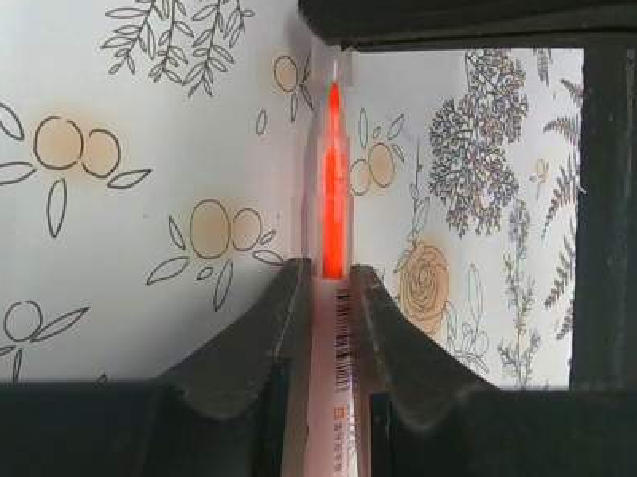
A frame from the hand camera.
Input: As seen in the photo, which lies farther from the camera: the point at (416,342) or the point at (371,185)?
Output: The point at (371,185) is more distant.
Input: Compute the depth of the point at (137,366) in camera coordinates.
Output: It's about 12.6cm away.
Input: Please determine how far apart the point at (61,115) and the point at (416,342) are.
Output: That's roughly 7.4cm.
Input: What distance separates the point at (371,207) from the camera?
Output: About 17.5cm.
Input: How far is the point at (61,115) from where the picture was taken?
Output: Depth: 11.2cm.
